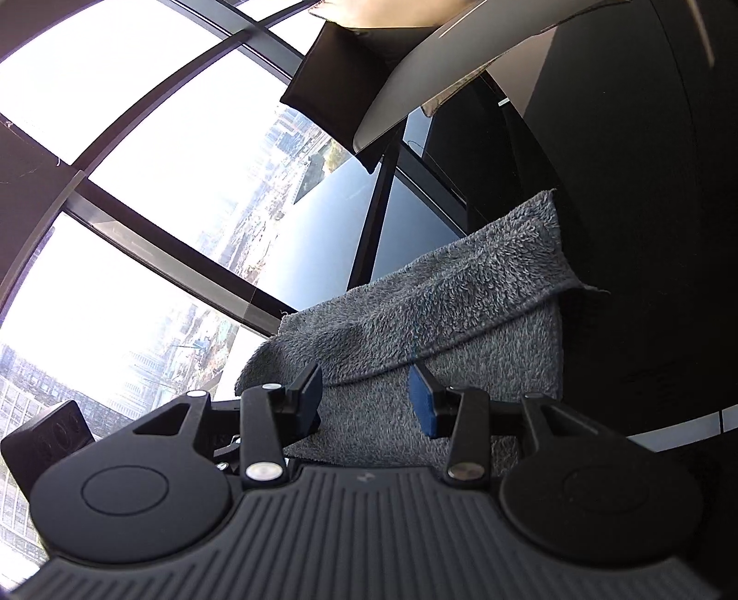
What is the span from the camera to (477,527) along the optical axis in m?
0.044

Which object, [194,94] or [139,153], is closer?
[139,153]

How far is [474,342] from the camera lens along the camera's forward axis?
0.162 m

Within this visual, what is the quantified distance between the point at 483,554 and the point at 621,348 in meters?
0.125

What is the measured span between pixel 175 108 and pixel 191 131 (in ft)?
0.544

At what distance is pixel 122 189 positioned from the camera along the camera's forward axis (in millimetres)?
1059

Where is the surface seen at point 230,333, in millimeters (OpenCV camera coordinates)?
(-555, 164, 1291)

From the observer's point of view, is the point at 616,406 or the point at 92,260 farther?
the point at 92,260

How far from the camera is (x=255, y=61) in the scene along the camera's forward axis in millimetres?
1789

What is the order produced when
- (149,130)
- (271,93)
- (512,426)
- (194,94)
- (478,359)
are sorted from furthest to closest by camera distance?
(271,93) → (194,94) → (149,130) → (478,359) → (512,426)

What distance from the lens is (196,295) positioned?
3.831ft

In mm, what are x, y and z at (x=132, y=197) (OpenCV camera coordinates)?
(-937, -375, 1087)

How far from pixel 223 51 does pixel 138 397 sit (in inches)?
73.99

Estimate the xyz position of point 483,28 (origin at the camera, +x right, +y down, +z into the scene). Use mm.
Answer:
(246, -569, 547)

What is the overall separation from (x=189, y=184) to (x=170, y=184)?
0.091m

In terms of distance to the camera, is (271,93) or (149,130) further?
(271,93)

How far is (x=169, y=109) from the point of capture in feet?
4.224

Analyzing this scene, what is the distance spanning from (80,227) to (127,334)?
18.02 inches

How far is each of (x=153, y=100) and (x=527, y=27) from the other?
59.16 inches

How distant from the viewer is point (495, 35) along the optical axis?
0.499m

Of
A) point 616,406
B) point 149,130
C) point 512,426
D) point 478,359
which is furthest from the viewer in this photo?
point 149,130

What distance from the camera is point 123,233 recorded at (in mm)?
927

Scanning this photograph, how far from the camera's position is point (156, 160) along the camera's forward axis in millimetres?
1197
